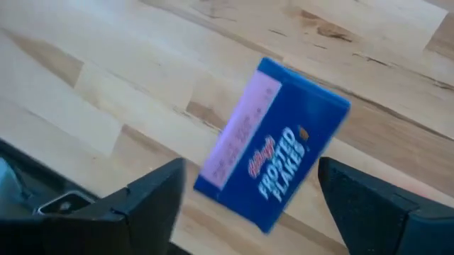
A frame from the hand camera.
whats the distance gripper tips -> the blue cereal box at (x=289, y=115)
1) 1.7 cm
2) 2.9 cm

2) 2.9 cm

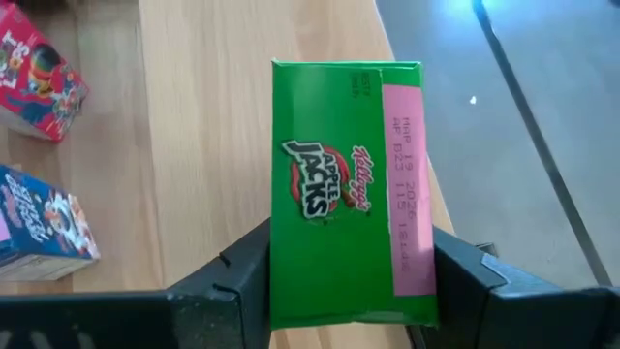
whats the distance gripper tips -> the box at (x=48, y=247)
1) 24.7 cm
2) 2.7 cm
3) 11.9 cm
4) 5.7 cm

1) 24.7 cm

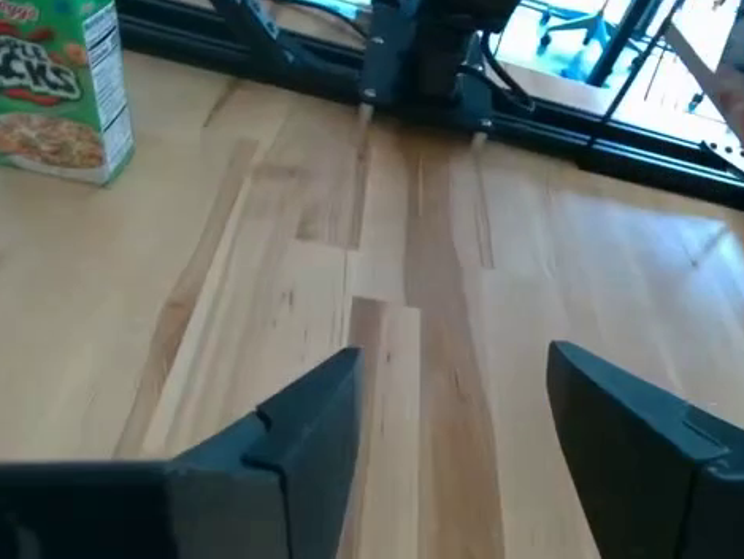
whats the distance gripper tips -> the green cereal box at (x=30, y=42)
1) 13.0 cm
2) 43.6 cm
3) 19.5 cm
4) 29.2 cm

4) 29.2 cm

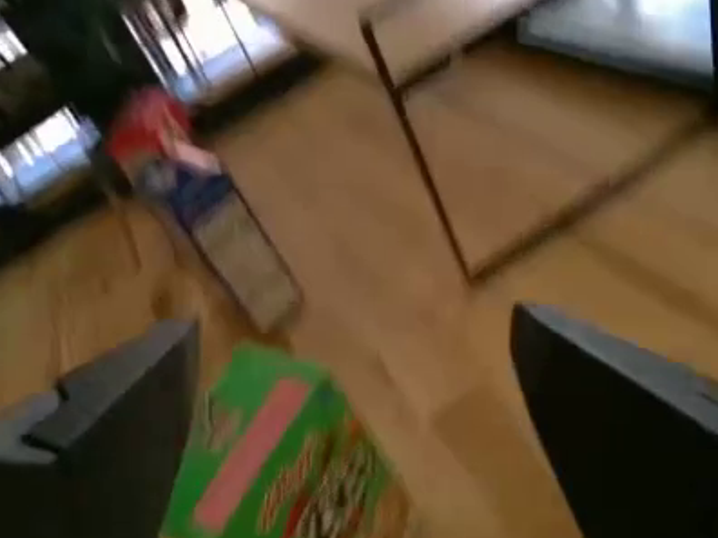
whats the distance gripper tips -> the green cereal box at (x=287, y=486)
1) 10.9 cm
2) 6.8 cm

1) 10.9 cm

